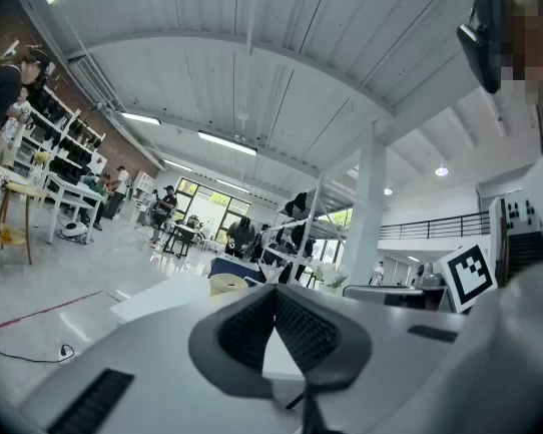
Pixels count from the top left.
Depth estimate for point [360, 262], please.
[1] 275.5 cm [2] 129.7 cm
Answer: 2
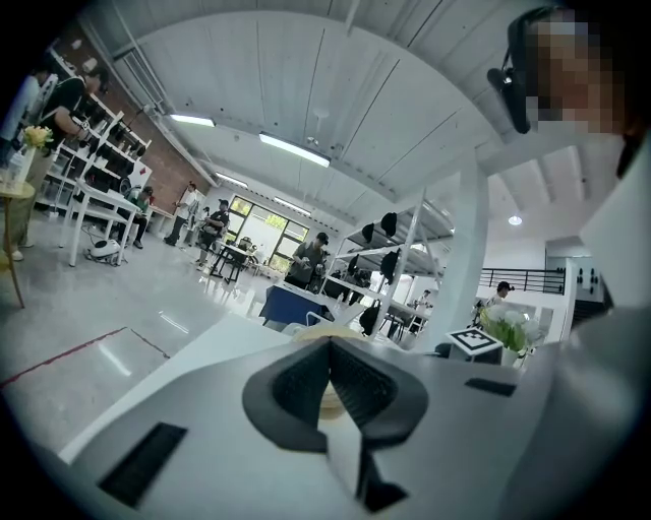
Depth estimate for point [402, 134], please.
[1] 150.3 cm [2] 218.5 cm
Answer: 1
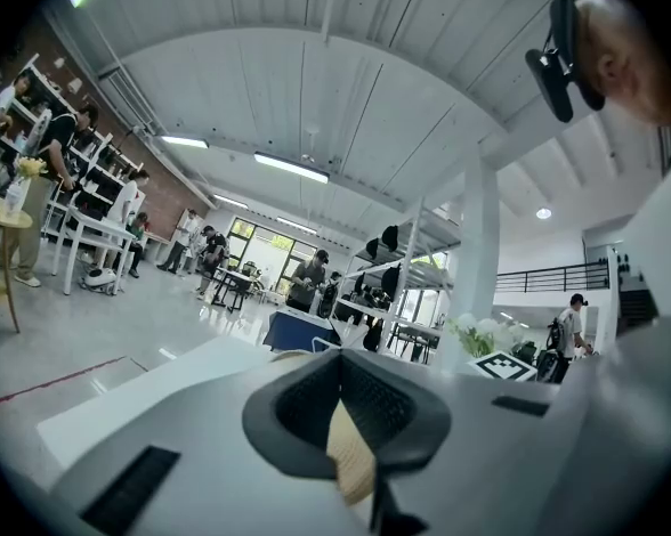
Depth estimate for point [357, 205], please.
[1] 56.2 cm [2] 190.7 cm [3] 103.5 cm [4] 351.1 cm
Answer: 4
